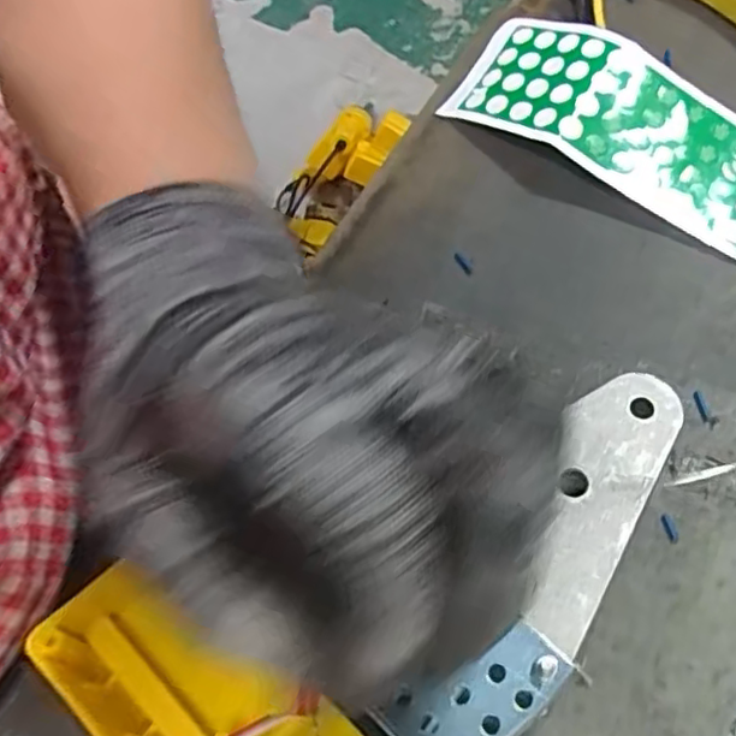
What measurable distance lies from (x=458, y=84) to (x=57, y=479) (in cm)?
22.0

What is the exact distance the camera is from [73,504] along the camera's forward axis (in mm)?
269

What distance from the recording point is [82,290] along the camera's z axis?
31.3 centimetres

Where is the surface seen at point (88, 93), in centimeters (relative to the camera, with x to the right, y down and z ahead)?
(-8.2, -8.7, 26.0)

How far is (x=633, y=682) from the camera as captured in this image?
0.751 ft

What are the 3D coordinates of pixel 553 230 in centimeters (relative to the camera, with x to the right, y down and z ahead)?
(7.9, -5.7, 30.4)

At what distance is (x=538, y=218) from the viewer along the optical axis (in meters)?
0.31

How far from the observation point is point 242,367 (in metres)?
0.16

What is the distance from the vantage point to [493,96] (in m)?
0.32

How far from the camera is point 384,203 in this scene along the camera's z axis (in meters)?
0.33

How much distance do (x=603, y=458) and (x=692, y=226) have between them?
0.11 m

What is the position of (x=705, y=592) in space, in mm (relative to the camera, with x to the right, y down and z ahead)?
(110, 73, 234)

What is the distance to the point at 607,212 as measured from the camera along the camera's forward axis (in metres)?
0.30

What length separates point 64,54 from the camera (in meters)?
0.26

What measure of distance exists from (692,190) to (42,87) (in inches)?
9.06
